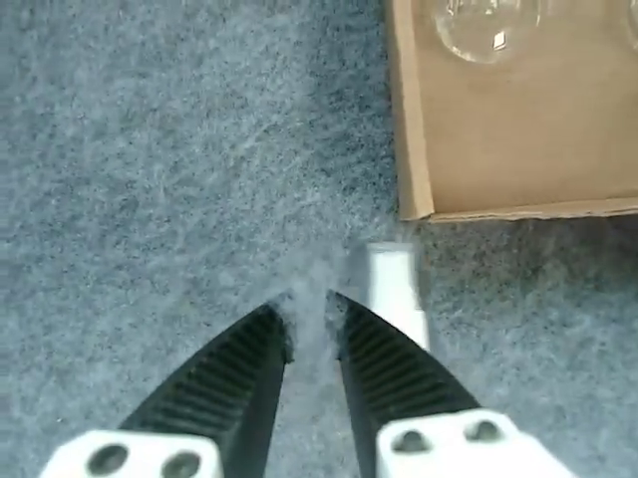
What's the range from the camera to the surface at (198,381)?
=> In camera coordinates, the surface at (198,381) has a depth of 94 mm.
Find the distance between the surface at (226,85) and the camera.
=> The distance between the lens and the surface at (226,85) is 177 mm.
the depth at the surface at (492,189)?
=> Measured from the camera, the surface at (492,189) is 170 mm away.
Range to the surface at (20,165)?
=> Judging by eye, the surface at (20,165) is 185 mm from the camera.
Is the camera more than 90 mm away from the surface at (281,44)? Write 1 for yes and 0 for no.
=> 1
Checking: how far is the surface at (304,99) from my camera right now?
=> Relative to the camera, the surface at (304,99) sits at a depth of 176 mm.
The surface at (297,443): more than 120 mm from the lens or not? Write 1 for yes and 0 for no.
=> 1
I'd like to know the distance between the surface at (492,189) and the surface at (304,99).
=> The distance separating the surface at (492,189) and the surface at (304,99) is roughly 80 mm.
